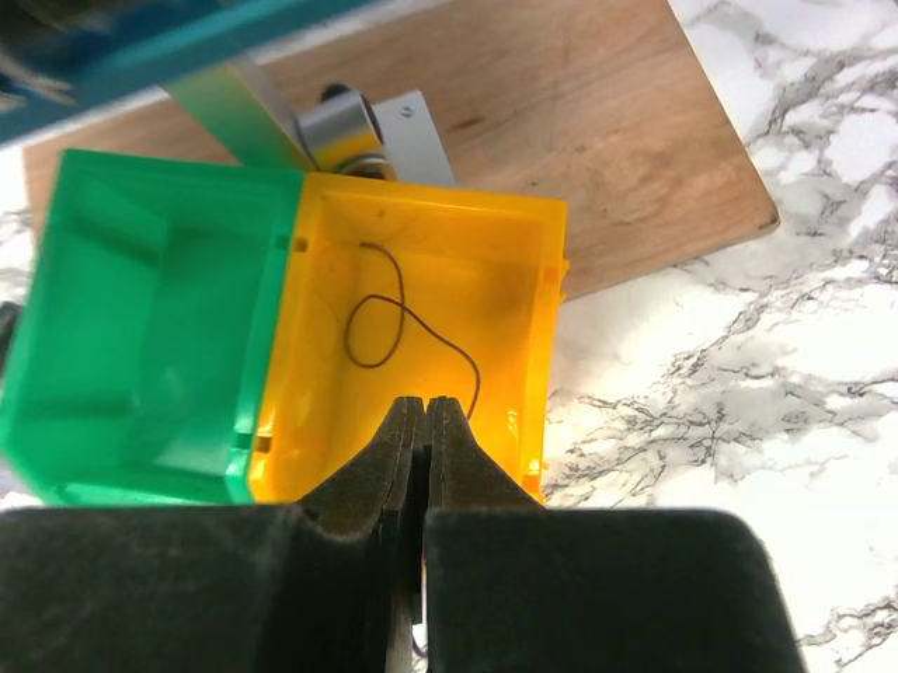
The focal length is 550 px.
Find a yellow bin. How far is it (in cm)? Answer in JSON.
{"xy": [479, 262], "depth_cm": 31.0}
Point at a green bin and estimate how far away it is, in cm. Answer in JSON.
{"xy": [138, 365], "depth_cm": 31.6}
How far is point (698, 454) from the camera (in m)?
0.300
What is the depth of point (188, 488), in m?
0.284
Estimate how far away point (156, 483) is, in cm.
28.7
